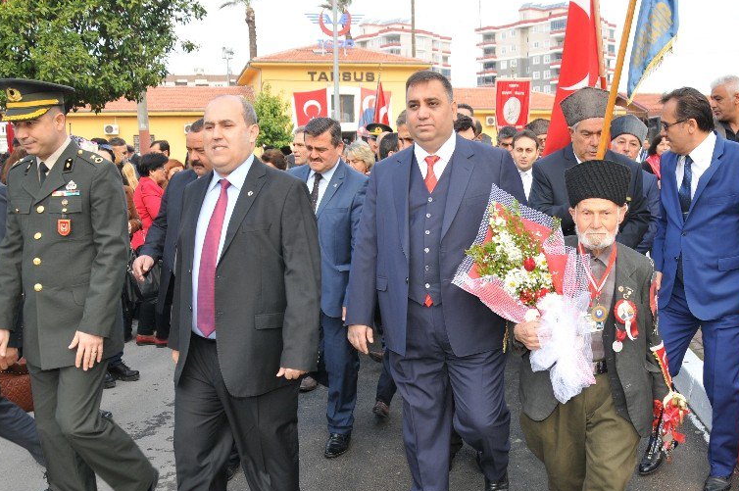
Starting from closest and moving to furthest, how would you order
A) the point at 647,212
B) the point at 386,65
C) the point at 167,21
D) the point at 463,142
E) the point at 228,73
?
the point at 463,142
the point at 647,212
the point at 167,21
the point at 386,65
the point at 228,73

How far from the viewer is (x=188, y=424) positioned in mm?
3326

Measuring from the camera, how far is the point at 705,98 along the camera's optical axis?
4091mm

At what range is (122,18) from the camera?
16698 mm

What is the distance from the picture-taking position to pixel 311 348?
3.23 metres

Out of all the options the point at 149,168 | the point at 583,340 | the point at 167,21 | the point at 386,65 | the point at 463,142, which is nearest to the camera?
the point at 583,340

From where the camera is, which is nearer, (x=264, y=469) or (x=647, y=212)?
(x=264, y=469)

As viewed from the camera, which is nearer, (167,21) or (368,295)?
(368,295)

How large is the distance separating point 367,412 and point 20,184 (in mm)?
3133

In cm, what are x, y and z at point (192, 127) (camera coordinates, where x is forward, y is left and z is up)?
(557, 144, 96)

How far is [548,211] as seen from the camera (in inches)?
172

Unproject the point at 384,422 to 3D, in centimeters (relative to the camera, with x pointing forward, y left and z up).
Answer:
(531, -12, -138)

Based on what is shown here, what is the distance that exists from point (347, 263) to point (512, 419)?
1808 millimetres

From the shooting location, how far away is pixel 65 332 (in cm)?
353

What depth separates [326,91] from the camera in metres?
15.2

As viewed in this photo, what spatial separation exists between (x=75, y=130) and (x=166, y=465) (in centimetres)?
4579

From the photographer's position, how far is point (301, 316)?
10.6 feet

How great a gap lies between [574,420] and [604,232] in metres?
0.90

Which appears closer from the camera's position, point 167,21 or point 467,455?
point 467,455

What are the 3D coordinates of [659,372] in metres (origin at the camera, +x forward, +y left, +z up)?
(3.09, -1.35, -0.59)

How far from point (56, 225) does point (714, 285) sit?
3674 millimetres

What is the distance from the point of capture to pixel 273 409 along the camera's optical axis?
3.34 meters

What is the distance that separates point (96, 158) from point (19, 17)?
14.2m
